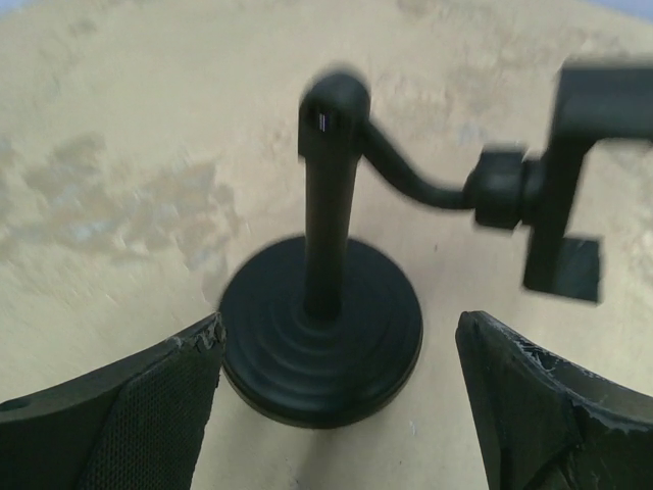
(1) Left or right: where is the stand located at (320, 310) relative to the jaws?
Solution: Hmm, left.
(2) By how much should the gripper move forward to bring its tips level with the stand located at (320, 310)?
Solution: 4.4 centimeters more.
